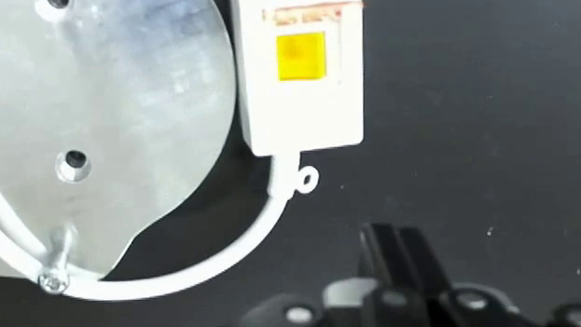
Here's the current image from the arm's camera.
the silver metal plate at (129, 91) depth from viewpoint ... 0.293 metres.
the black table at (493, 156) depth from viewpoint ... 0.357 metres.
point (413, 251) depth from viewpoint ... 0.154 metres.
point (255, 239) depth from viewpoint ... 0.333 metres.
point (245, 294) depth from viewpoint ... 0.360 metres.
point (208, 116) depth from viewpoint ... 0.303 metres.
